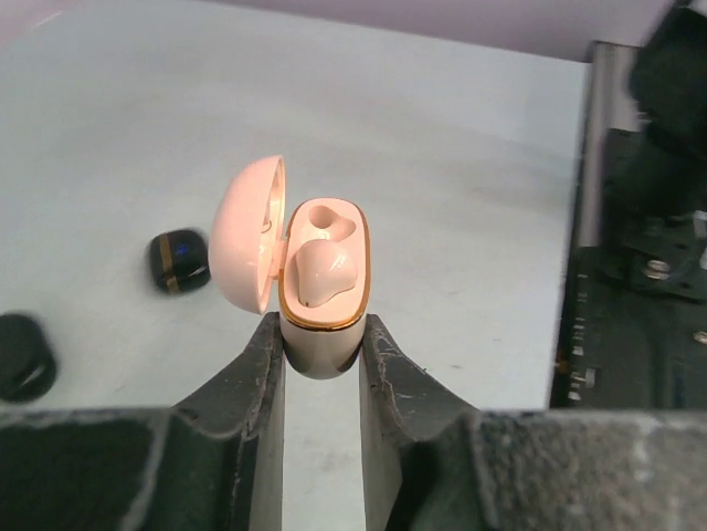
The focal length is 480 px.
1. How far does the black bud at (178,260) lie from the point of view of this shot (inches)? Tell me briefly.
12.8 inches or so.
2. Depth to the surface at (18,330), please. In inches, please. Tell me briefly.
Depth: 11.2 inches.
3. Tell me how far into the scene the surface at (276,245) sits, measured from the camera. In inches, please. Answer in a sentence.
It's 4.6 inches away.
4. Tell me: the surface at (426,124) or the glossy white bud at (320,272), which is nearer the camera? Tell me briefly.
The glossy white bud at (320,272), it seems.
